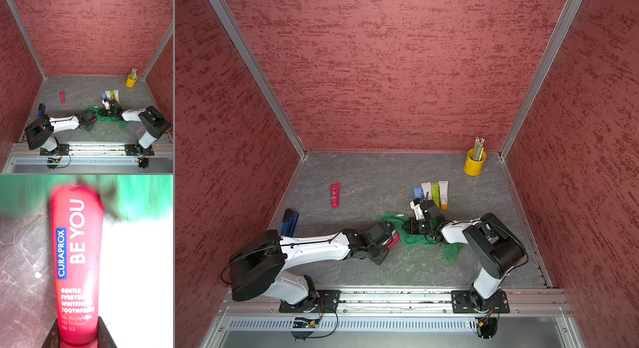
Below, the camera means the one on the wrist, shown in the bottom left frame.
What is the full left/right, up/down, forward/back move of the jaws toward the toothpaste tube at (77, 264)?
It's 0.1cm to the left, 5.3cm up and 0.1cm forward.
